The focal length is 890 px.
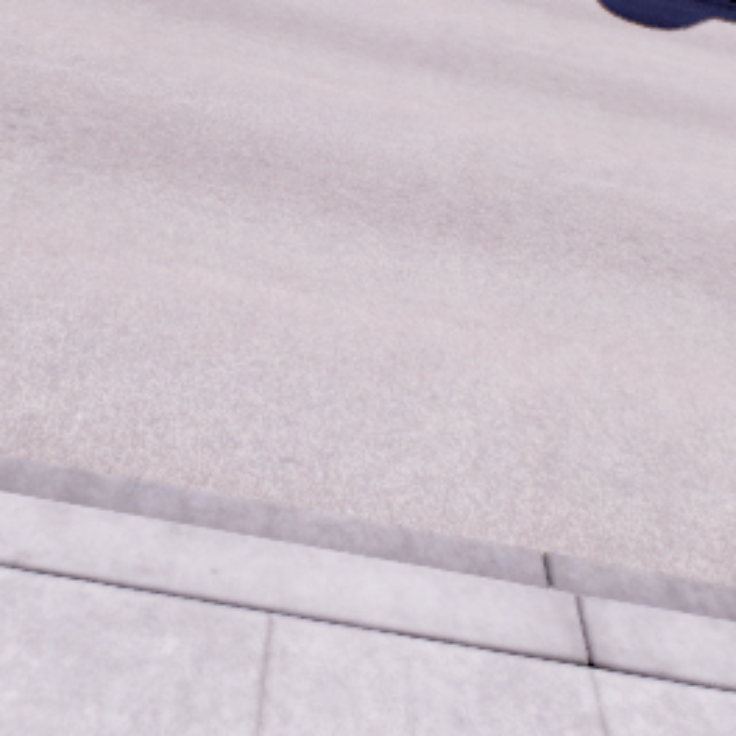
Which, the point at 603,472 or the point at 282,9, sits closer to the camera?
the point at 603,472

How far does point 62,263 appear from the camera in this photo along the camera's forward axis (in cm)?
528

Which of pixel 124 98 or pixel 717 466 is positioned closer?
pixel 717 466

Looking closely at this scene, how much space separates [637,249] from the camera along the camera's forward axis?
722cm

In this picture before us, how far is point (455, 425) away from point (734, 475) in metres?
1.63

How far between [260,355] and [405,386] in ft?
2.77

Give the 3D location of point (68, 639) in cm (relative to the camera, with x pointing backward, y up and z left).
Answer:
(-320, -91, 105)

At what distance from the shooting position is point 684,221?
7.87 meters

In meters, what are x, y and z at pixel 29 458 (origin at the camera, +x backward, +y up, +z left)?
(-4.01, -0.38, 1.52)

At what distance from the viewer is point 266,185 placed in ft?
21.7

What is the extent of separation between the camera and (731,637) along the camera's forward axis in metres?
3.92

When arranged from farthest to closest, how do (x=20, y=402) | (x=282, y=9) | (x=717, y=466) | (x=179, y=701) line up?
(x=282, y=9), (x=717, y=466), (x=20, y=402), (x=179, y=701)

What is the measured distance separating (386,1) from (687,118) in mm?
4148

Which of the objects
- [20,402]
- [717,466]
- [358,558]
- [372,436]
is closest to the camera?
[358,558]

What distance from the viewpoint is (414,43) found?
10.2 metres

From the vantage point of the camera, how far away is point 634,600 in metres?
4.24

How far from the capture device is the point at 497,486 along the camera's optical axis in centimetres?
471

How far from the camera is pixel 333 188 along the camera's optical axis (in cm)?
684

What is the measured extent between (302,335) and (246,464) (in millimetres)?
1122

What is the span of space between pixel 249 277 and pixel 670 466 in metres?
2.72

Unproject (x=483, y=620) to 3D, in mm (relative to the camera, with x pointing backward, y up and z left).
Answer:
(-3673, -953, -442)

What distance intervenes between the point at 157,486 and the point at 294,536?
65cm

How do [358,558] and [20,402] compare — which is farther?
[20,402]
